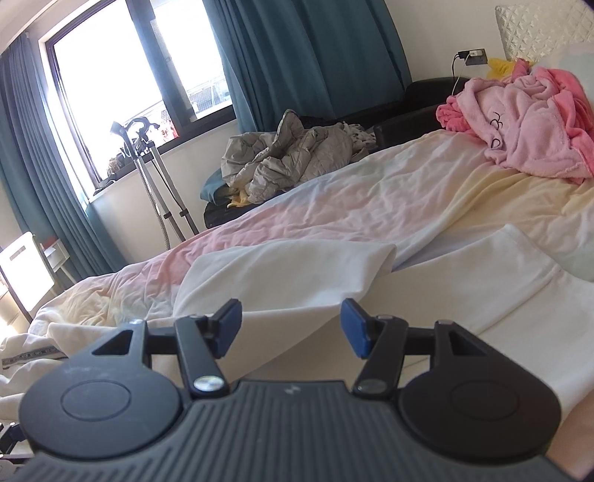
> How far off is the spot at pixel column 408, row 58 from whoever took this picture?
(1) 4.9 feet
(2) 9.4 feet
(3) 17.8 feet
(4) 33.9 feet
1
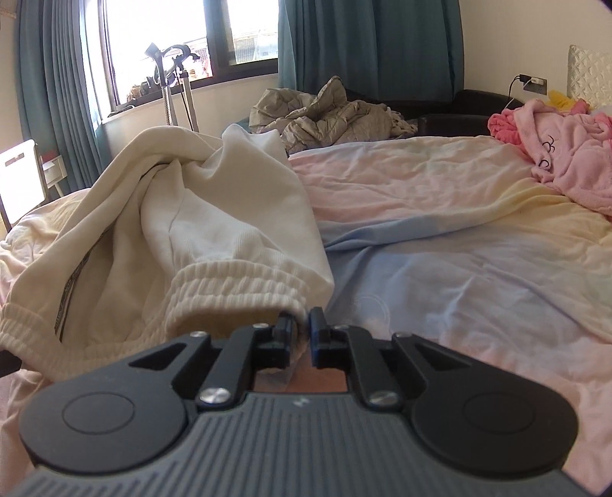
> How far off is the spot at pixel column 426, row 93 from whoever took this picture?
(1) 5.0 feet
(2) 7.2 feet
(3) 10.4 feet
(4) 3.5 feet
1
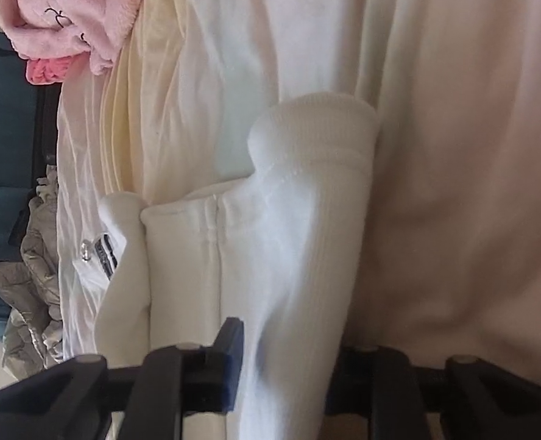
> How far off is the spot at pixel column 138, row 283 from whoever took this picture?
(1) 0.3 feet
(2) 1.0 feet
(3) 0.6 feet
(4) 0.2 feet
2
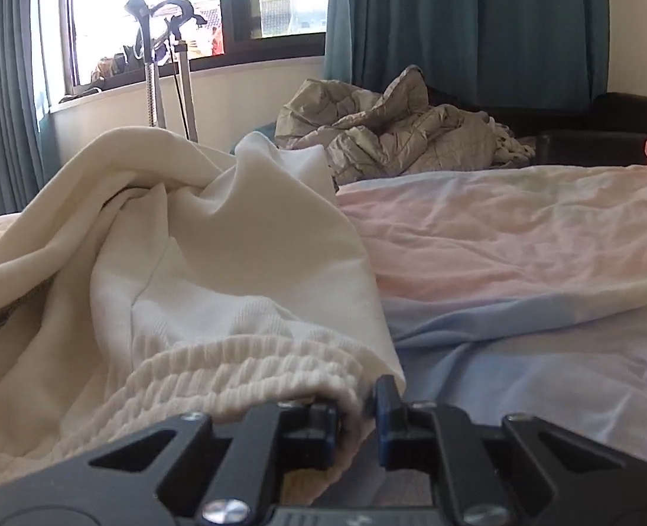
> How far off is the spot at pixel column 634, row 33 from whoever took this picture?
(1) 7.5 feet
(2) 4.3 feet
2
